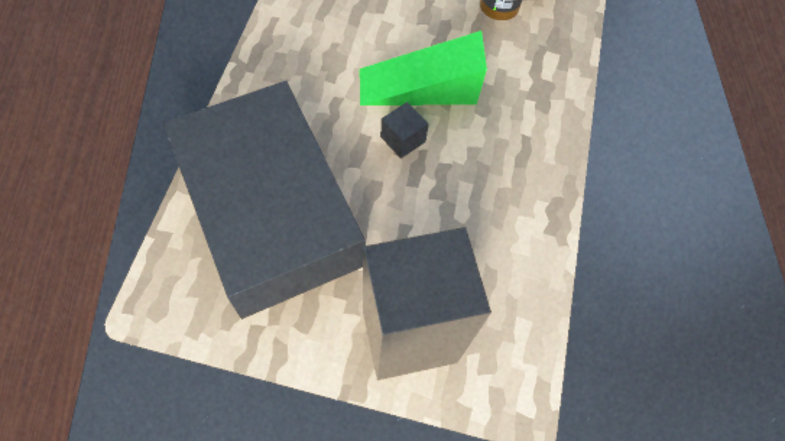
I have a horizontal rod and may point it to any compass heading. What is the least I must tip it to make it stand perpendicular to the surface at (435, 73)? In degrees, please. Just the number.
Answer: 65
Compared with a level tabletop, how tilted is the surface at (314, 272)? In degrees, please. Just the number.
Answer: 90
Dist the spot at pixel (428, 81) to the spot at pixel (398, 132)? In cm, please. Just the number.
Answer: 7.9
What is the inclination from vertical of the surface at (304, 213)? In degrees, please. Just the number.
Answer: 90
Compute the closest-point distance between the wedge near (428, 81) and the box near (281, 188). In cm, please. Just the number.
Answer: 7.9
